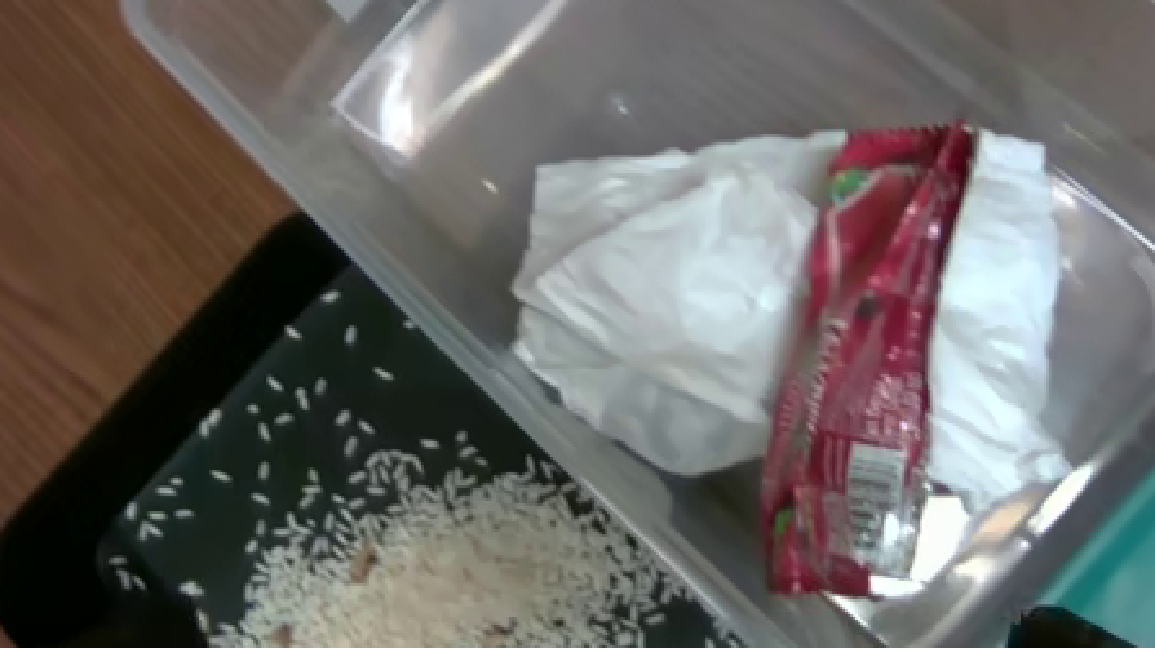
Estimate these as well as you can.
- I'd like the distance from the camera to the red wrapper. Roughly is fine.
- 24 cm
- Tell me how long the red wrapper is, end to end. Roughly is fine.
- 13 cm
